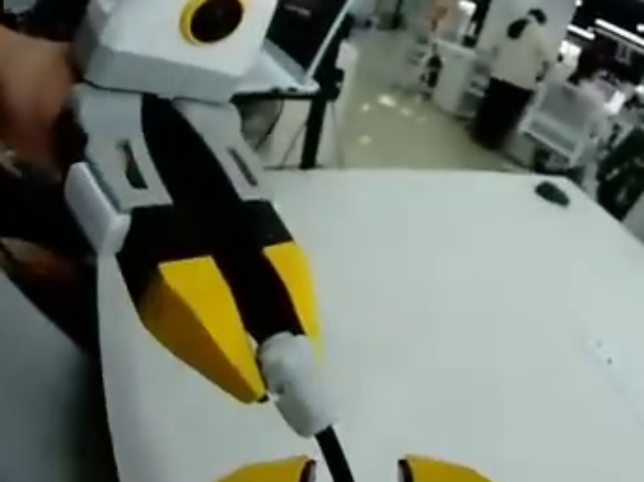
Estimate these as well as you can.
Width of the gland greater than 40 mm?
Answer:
No
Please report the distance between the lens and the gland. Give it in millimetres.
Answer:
119 mm
